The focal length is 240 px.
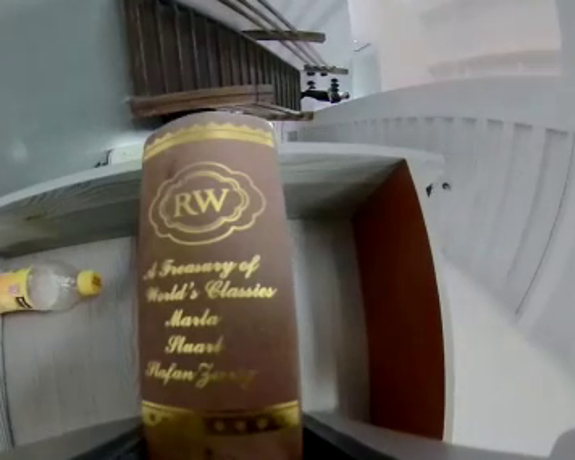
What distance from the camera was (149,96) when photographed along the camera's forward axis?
74.87 inches

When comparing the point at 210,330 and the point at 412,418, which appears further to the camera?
the point at 412,418

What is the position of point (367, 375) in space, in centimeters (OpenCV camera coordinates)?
(11.3, 18.1, 28.5)

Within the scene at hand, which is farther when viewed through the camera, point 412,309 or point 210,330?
point 412,309

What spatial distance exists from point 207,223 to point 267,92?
2.44 metres

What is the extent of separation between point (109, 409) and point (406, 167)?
16.86 inches

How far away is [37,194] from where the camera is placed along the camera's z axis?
0.514 ft

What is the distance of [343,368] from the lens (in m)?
0.28

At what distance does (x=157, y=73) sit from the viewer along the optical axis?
1.82 meters

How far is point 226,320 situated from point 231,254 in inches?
0.77

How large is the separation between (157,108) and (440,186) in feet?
8.21

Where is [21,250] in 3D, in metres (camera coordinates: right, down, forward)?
(-0.375, 0.004, 0.225)

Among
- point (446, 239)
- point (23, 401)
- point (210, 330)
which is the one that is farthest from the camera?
point (446, 239)

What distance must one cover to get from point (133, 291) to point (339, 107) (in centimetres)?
376.3

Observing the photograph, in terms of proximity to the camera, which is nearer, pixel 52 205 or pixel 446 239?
pixel 52 205

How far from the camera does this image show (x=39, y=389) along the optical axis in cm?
17.2

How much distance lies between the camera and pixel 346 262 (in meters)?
0.33

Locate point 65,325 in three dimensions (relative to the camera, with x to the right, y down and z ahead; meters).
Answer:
(-0.290, 0.113, 0.219)

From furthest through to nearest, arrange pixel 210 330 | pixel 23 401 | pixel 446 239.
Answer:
pixel 446 239, pixel 23 401, pixel 210 330

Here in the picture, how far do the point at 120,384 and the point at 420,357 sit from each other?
0.34m

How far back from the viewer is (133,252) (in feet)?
0.91

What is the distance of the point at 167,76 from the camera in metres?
1.87

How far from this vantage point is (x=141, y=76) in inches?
69.82
